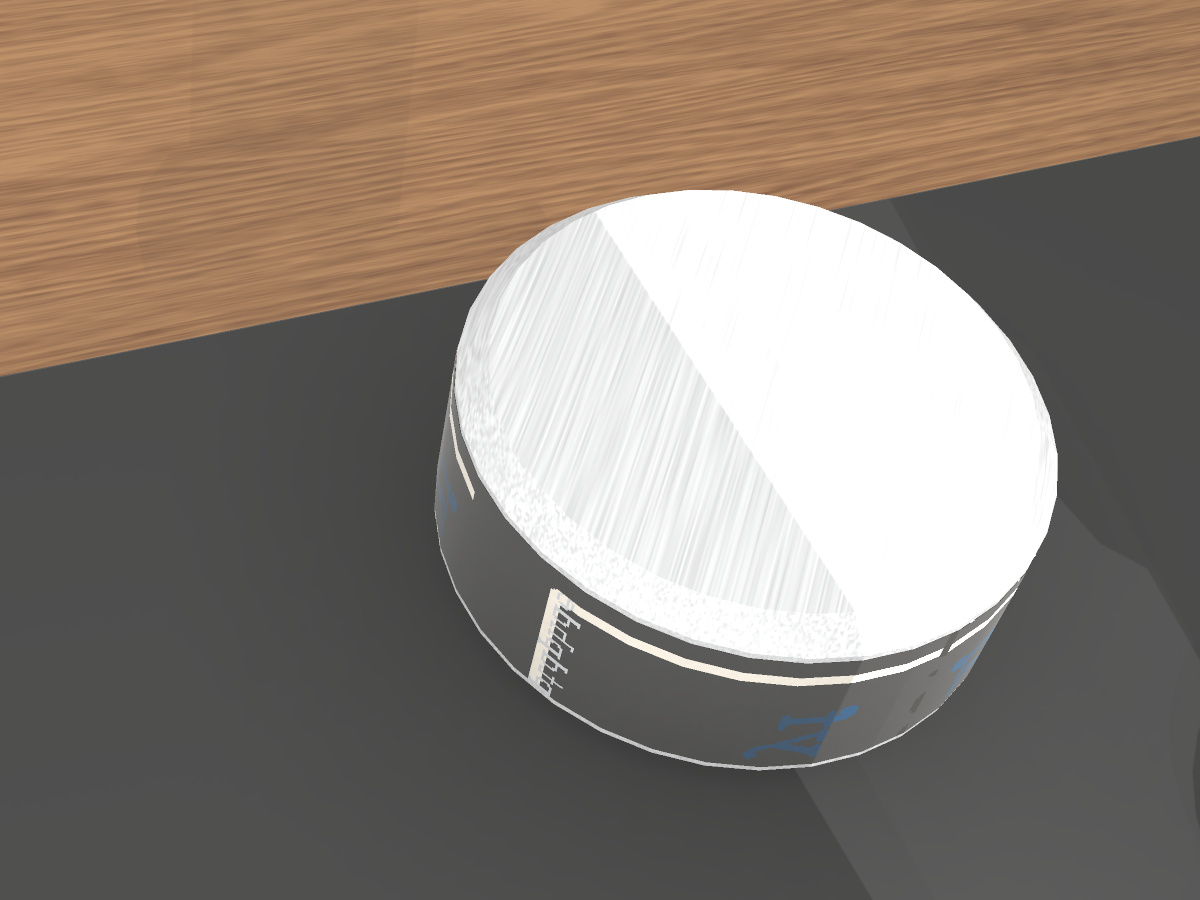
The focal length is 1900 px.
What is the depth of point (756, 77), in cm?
181.3
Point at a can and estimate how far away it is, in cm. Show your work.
Pixel: (738, 477)
Edge pixels: (447, 407), (1035, 554)
Span in pixels = sqrt((1035 - 447)**2 + (554 - 407)**2) = 606 px
Actual span ~ 8.1 cm
Depth = focal length * actual span / span in pixels = 1900 * 8.1 / 606 = 25.4 cm
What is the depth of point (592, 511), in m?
0.240
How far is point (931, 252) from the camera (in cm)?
33.6
